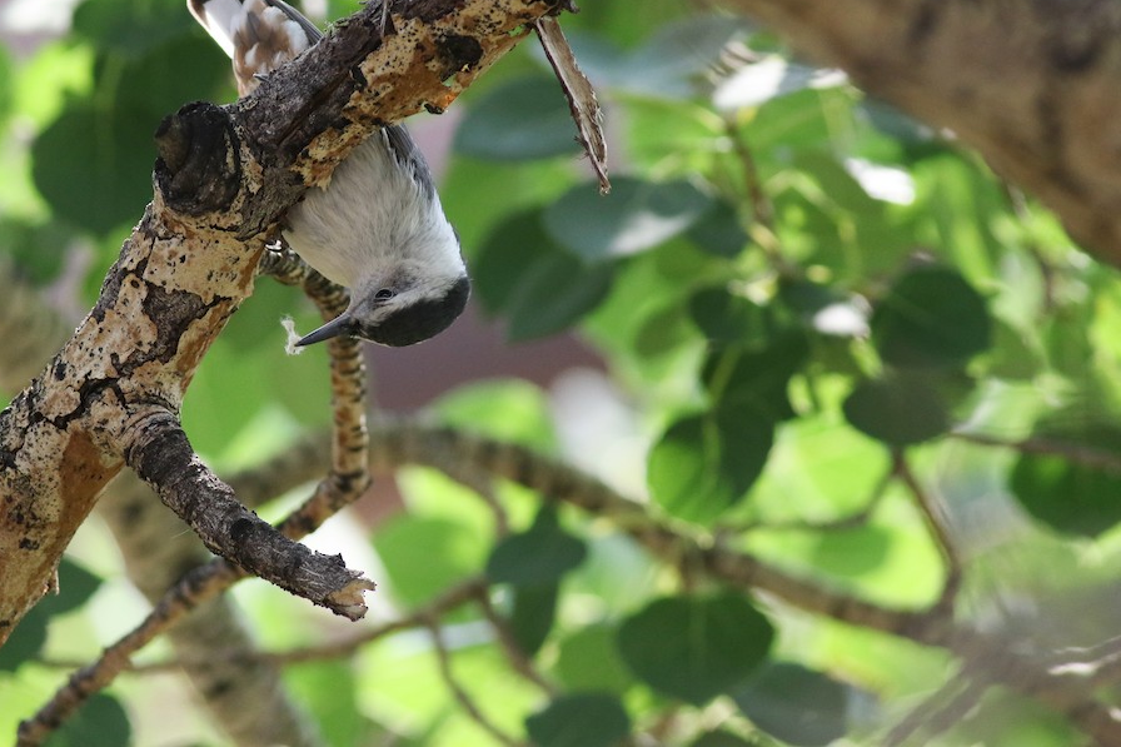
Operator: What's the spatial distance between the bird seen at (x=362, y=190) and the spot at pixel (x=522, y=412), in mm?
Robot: Approx. 238 mm.
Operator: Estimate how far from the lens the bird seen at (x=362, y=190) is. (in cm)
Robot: Approx. 58.0 cm.
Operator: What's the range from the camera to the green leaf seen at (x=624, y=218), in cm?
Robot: Approx. 56.0 cm.
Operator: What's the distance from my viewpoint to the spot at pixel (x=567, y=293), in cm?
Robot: Approx. 61.2 cm.
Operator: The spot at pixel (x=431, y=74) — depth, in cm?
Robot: Approx. 43.7 cm.
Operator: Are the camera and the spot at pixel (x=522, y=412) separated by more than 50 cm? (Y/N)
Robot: Y.
